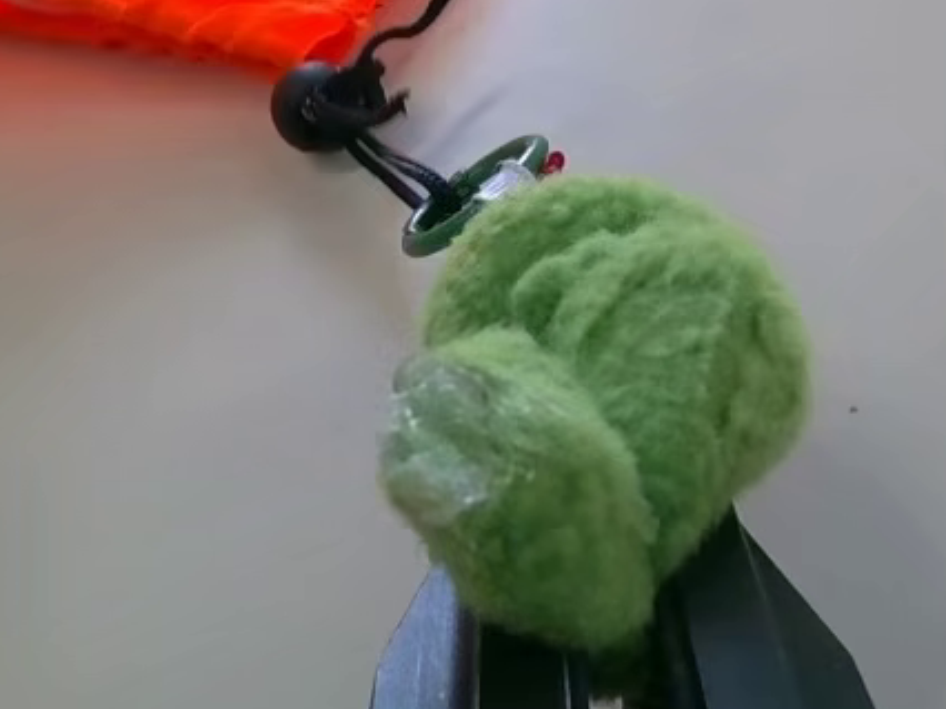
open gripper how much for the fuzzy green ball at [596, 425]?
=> Roughly 3.3cm.
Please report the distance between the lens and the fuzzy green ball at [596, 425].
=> Roughly 6.6cm.
